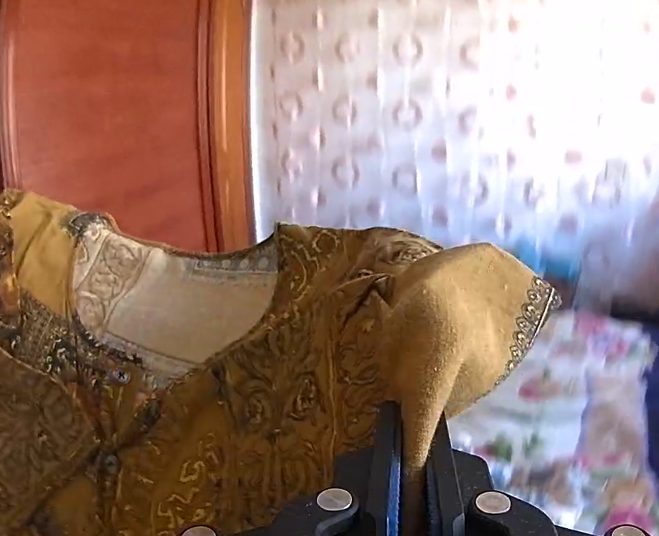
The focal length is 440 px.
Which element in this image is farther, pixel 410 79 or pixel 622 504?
pixel 410 79

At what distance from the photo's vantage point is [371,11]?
1893 millimetres

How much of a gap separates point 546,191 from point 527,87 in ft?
1.61

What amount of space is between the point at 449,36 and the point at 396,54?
0.880 ft

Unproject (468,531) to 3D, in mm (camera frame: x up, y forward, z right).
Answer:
(-47, 66, 23)

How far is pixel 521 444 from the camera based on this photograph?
2.572 ft

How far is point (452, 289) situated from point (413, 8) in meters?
2.10

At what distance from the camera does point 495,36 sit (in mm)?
1680

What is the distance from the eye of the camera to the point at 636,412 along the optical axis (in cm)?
80.7

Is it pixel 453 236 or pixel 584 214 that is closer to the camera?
pixel 584 214

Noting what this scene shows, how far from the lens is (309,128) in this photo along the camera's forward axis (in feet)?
7.36

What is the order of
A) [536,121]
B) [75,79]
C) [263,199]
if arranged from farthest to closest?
[263,199] > [536,121] > [75,79]

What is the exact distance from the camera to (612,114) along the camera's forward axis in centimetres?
153.0

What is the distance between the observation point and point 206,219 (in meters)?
1.47

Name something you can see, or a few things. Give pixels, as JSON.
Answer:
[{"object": "reddish wooden wardrobe", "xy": [28, 77]}]

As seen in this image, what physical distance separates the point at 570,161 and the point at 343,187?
1.13 m

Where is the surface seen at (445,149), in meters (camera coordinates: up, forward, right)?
(0.560, 1.962, 0.528)

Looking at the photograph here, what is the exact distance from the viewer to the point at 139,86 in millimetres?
1092
